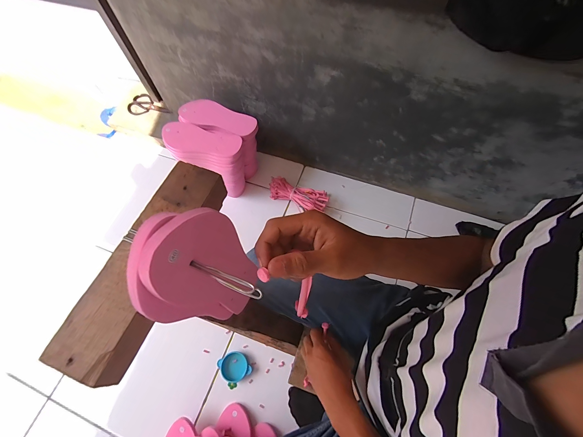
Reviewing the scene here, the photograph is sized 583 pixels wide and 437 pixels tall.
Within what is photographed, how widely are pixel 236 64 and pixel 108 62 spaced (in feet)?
2.924

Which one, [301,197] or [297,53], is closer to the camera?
[297,53]

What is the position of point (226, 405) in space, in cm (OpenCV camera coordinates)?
(-16.3, 46.8, 65.6)

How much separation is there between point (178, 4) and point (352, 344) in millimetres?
844

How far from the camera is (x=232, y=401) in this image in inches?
25.99

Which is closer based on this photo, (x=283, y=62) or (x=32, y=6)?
(x=283, y=62)

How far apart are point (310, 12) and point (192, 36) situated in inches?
13.19

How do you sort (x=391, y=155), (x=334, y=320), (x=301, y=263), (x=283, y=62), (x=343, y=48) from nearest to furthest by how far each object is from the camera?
(x=301, y=263), (x=334, y=320), (x=343, y=48), (x=283, y=62), (x=391, y=155)

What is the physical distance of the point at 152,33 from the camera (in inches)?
27.85

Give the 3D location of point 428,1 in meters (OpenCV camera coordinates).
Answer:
(0.266, -0.423, 0.511)

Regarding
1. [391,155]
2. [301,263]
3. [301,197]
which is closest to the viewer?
[301,263]

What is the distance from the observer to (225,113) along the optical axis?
77.4 centimetres

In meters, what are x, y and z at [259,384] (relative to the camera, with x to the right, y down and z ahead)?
(-0.083, 0.431, 0.679)

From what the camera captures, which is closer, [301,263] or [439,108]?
[301,263]

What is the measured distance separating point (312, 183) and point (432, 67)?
0.486m

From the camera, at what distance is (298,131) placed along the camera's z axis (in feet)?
2.676

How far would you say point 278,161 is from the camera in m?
0.952

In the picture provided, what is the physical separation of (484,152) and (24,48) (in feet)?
7.442

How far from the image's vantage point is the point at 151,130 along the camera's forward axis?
3.211ft

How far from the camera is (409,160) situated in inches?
29.69

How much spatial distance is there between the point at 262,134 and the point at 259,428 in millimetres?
838

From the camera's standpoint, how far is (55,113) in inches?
52.87

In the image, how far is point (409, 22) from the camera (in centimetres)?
46.9
